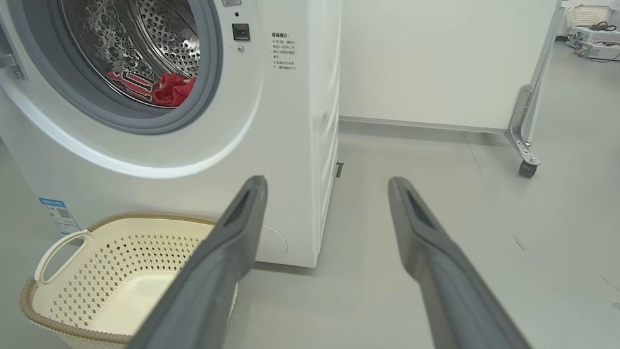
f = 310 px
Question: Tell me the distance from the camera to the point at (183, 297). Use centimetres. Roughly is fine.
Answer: approximately 7 cm

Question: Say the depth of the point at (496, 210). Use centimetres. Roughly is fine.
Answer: approximately 70 cm

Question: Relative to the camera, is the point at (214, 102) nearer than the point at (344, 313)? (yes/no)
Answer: yes

